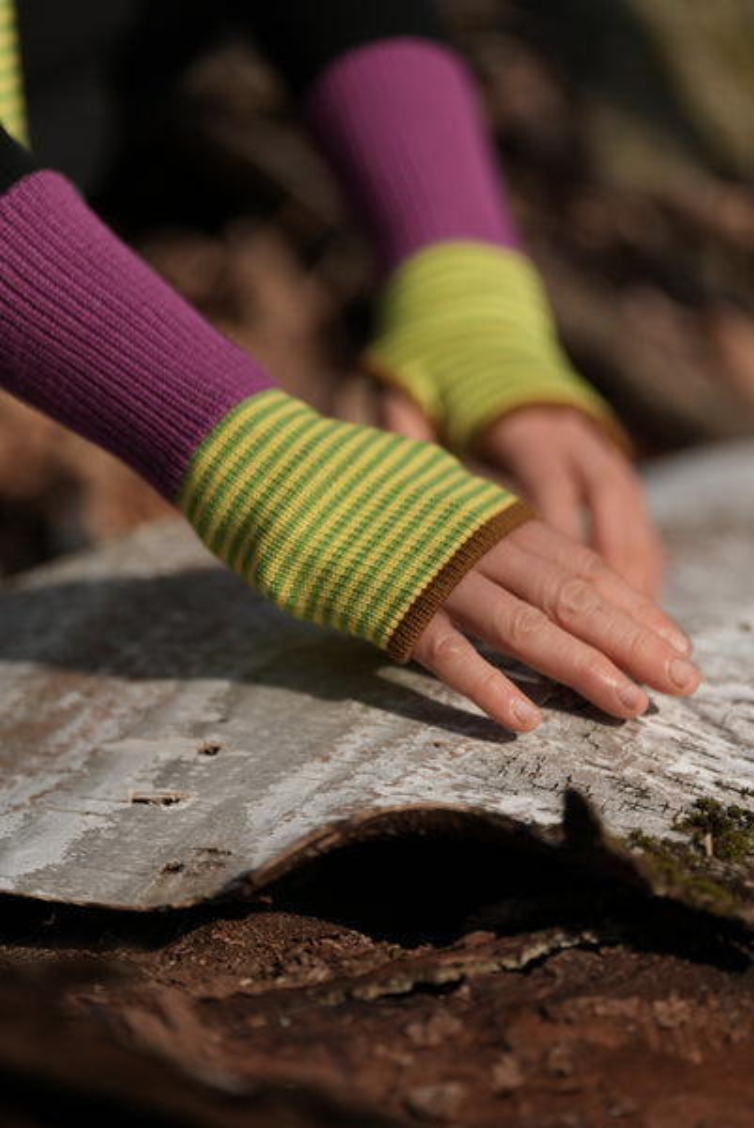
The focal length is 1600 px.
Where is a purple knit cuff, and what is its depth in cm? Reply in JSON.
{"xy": [410, 147], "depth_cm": 78.0}
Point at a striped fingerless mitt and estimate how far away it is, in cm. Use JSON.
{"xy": [339, 517], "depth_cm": 55.2}
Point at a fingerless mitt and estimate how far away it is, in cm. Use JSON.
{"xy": [474, 341], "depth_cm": 73.0}
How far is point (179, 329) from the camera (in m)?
0.571
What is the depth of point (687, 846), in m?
0.485
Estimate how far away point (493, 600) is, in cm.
54.8
